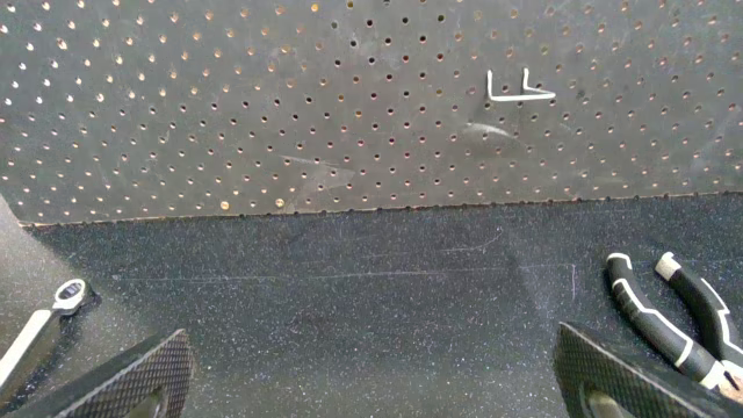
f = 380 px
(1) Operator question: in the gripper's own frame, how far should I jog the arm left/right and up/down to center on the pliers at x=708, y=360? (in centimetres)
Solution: 18.4 centimetres right; 9.0 centimetres down
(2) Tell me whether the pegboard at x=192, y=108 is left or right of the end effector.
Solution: left
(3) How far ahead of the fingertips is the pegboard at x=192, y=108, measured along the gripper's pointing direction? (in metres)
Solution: 0.228 metres
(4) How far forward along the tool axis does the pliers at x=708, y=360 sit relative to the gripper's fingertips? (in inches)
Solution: 3.5 inches
